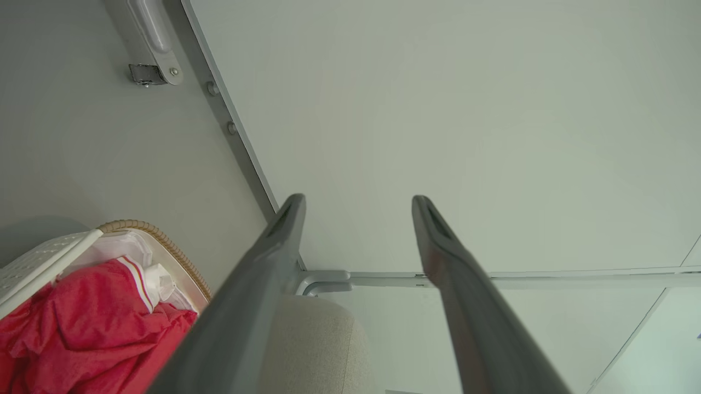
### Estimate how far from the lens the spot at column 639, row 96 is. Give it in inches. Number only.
18.5

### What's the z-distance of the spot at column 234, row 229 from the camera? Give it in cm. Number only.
73.2

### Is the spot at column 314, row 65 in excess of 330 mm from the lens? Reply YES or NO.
YES

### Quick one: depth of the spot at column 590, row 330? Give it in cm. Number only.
92.2

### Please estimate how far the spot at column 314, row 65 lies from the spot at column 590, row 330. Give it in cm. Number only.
128.2

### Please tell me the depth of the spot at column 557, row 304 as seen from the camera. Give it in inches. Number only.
34.0

